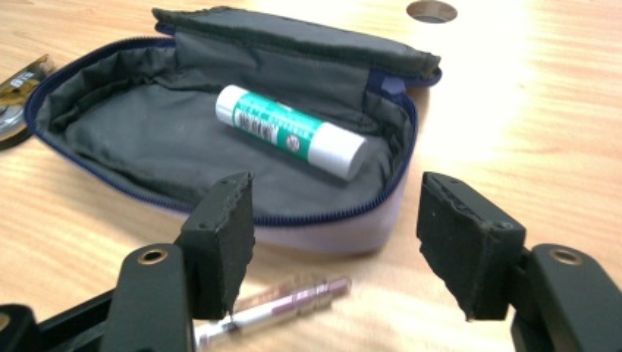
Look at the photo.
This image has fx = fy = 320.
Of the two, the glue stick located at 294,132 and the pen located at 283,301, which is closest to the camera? the pen
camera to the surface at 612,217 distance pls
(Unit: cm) approximately 17.4 centimeters
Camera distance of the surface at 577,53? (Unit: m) approximately 0.269 meters
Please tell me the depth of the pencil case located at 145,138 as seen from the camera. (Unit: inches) approximately 8.2 inches
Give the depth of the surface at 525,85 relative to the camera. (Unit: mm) approximately 245 millimeters
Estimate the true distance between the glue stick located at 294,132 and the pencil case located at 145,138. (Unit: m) approximately 0.101 meters
